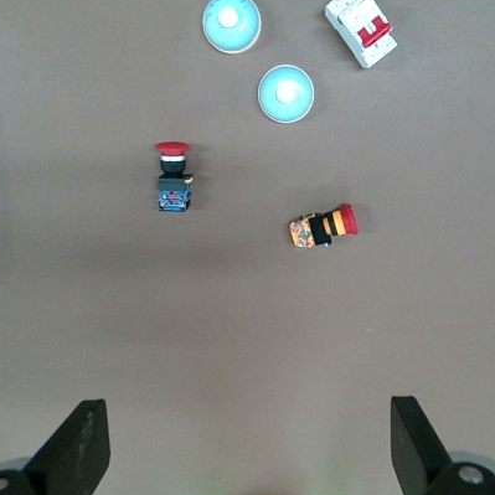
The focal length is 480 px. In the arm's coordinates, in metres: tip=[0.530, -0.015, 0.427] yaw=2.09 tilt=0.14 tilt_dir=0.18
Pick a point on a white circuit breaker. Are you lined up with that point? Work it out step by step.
White circuit breaker: at (354, 11)
Going straight down, the gripper lands at: (284, 193)
Gap right in the image: about 0.072 m
Gap up in the image: about 0.192 m
Image right, in the arm's axes = (cos(yaw), sin(yaw)) = (cos(2.09), sin(2.09)) = (-0.496, 0.868)
Image up, in the arm's axes = (-sin(yaw), cos(yaw)) = (-0.868, -0.496)
Move = gap right * image right + gap up * image up = 0.072 * (-0.496, 0.868) + 0.192 * (-0.868, -0.496) = (-0.202, -0.033) m
Goal = tip + move = (0.530, -0.015) + (-0.202, -0.033) = (0.328, -0.048) m
Distance to move = sqrt((-0.202)^2 + (-0.033)^2) = 0.205 m
Lined up (within 0.02 m)? 0.205 >= 0.02, so no
